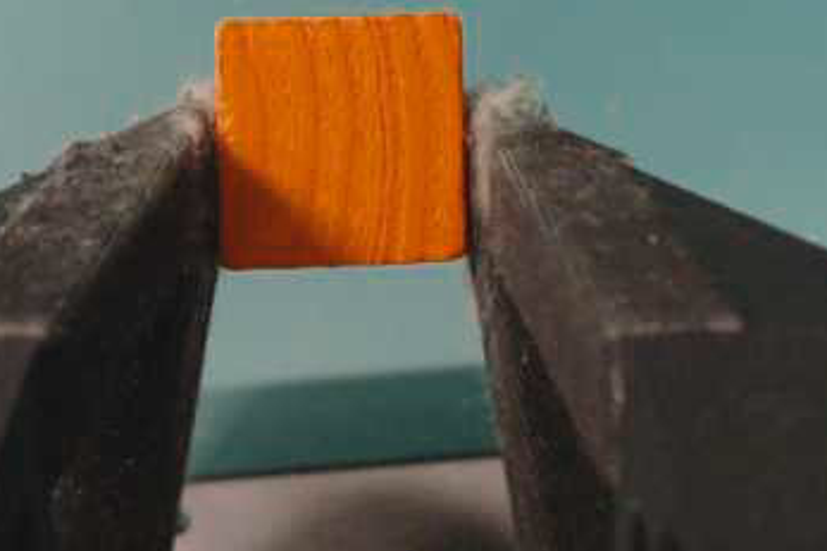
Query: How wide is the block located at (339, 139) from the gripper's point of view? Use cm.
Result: 2.4 centimetres.
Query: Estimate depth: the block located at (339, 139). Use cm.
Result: 14.9 centimetres.
